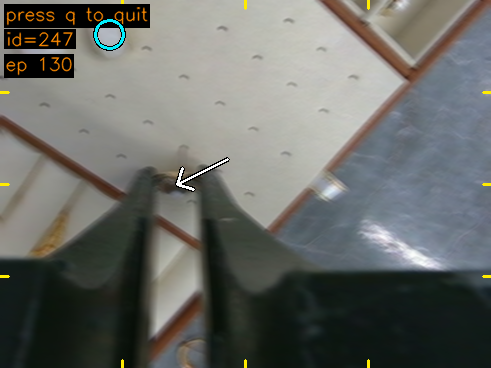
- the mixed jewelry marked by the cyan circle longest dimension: 14mm
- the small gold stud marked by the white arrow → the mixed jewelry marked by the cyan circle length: 52mm
